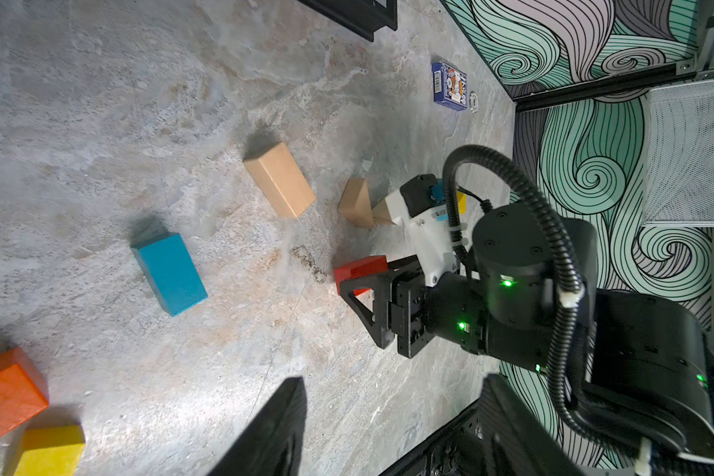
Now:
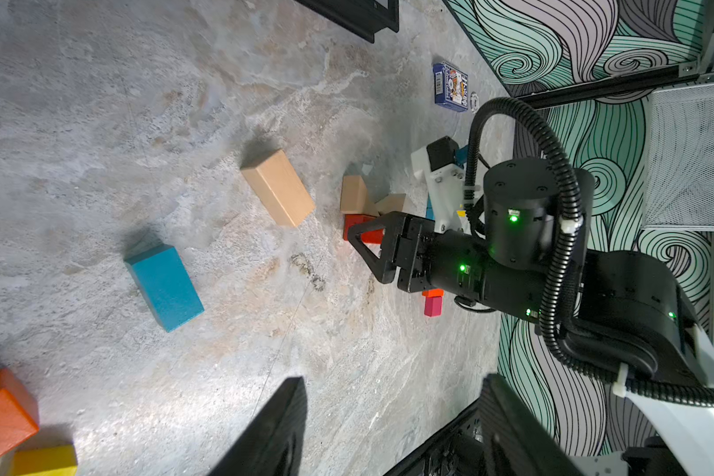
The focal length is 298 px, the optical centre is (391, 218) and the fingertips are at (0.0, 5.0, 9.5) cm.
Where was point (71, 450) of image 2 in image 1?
[79, 429]
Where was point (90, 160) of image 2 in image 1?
[98, 149]
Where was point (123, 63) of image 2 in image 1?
[131, 57]
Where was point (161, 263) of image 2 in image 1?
[166, 250]
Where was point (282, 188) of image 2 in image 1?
[284, 181]
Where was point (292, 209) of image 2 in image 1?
[294, 201]
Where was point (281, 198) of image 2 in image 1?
[283, 190]
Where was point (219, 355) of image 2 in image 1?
[222, 342]
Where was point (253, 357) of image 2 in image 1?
[255, 346]
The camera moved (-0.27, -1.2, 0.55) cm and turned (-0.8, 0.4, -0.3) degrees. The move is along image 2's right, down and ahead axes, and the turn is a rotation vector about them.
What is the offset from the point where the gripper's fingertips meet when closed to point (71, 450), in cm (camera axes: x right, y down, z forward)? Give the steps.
In image 1: (79, 429)
Lens distortion: small
With the camera's turn undone = (79, 429) rotated by (0.8, -0.4, 0.3) degrees = (77, 423)
Shift in y = 423 − 450 = -27 px
Pixels from centre = 423 − 218 = 205 px
Depth = (focal length × move down − pixels from centre × move ahead) / shift = (298 × (-1.2) − 205 × 0.55) / (-27) = (-357.6 − 112.75) / (-27) = -470.35 / (-27) = 17.4 cm
Right of the camera ≈ -18.8 cm
Down from the camera ≈ 12.7 cm
Offset = (right, down, depth) − fingertips = (-18.8, 12.7, 17.4) − (0.0, 5.0, 9.5) = (-18.8, 7.7, 7.9) cm
Would the fingertips close on that exact spot? no
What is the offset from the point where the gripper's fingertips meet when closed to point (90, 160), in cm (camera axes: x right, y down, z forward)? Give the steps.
In image 1: (98, 149)
Lens distortion: small
With the camera's turn undone = (98, 149) rotated by (0.8, -0.4, 0.3) degrees = (93, 143)
Shift in y = 143 − 160 = -17 px
Pixels from centre = 143 − 218 = -75 px
Depth = (focal length × move down − pixels from centre × move ahead) / shift = (298 × (-1.2) − (-75) × 0.55) / (-17) = (-357.6 − (-41.25)) / (-17) = -316.35 / (-17) = 18.6 cm
Right of the camera = (x − centre x) × depth / focal length = (90 − 391) × 18.6 / 298 = -18.8 cm
Down from the camera = (y − centre y) × depth / focal length = (160 − 218) × 18.6 / 298 = -3.6 cm
Offset = (right, down, depth) − fingertips = (-18.8, -3.6, 18.6) − (0.0, 5.0, 9.5) = (-18.8, -8.6, 9.1) cm
Would the fingertips close on that exact spot? no
